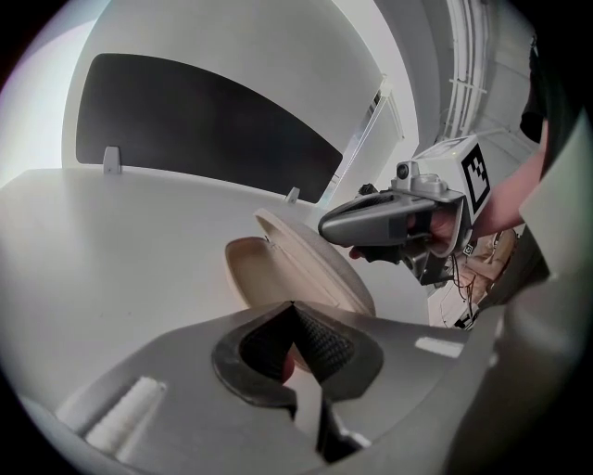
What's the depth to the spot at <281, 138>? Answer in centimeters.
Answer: Approx. 34.5 centimeters
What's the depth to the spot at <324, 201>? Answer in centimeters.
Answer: Approx. 110.2 centimeters
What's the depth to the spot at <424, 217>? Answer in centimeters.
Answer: Approx. 9.3 centimeters
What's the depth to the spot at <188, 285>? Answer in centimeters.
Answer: Approx. 11.6 centimeters
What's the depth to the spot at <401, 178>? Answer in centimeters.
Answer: Approx. 13.0 centimeters
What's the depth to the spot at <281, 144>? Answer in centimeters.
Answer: Approx. 35.7 centimeters
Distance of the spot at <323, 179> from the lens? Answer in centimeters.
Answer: Approx. 54.3 centimeters
